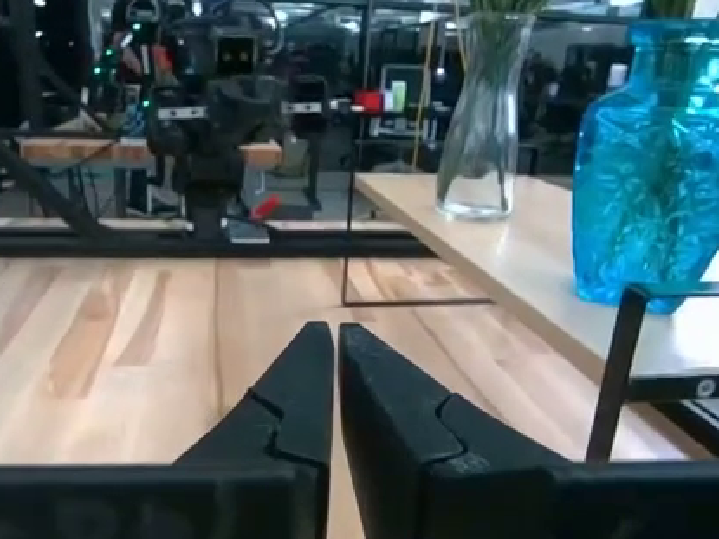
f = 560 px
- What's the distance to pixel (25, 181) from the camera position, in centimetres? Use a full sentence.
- In this image, the depth of pixel (25, 181) is roughly 64.5 centimetres.
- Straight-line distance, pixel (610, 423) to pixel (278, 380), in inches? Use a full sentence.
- Taking depth into account, pixel (610, 423) and pixel (278, 380) are 7.3 inches apart.
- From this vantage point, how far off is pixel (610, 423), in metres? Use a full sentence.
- The distance between the lens and pixel (610, 423) is 0.224 metres.
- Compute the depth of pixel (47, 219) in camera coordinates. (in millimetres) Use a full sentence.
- In camera coordinates, pixel (47, 219) has a depth of 779 millimetres.
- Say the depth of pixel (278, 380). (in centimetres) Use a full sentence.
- Pixel (278, 380) sits 7.8 centimetres from the camera.
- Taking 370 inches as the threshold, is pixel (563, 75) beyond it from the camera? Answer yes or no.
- no
